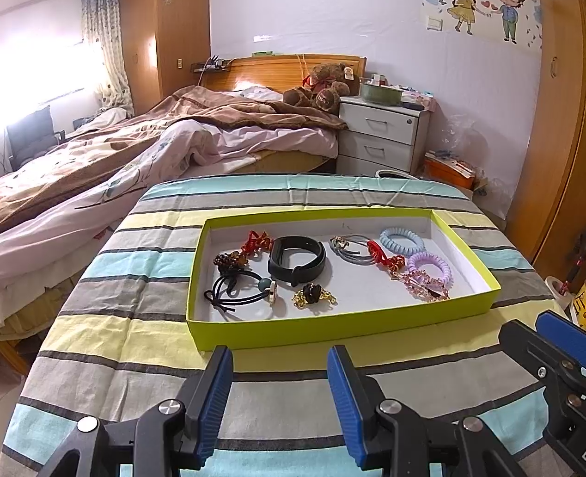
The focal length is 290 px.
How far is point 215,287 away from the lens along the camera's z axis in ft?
0.81

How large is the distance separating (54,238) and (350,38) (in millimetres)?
1912

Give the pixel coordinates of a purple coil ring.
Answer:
(430, 266)

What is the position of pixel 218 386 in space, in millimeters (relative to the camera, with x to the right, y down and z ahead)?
(-26, 50, 86)

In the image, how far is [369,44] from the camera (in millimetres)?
1467

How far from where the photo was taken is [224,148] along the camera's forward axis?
944 mm

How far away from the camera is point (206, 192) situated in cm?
43.5

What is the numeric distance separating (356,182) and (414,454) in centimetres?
45.8

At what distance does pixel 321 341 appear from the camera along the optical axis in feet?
0.68

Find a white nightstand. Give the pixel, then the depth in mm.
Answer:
[383, 136], 1246 mm

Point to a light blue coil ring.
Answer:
(401, 239)

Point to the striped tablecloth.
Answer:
[125, 335]

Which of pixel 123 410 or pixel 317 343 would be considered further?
pixel 317 343

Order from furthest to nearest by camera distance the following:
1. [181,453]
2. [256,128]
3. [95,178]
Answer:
[256,128] → [95,178] → [181,453]

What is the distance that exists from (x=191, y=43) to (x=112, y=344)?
2.64 metres

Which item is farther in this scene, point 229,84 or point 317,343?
point 229,84

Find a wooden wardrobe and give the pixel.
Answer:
(581, 140)

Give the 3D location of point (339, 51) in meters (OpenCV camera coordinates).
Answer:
(0.319, -1.268, 1.595)

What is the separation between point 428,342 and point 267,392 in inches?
5.41

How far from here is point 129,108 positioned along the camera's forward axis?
7.303 feet

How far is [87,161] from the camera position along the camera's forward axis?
94.6 cm

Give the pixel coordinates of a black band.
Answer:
(296,257)

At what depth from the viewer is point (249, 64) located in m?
1.90
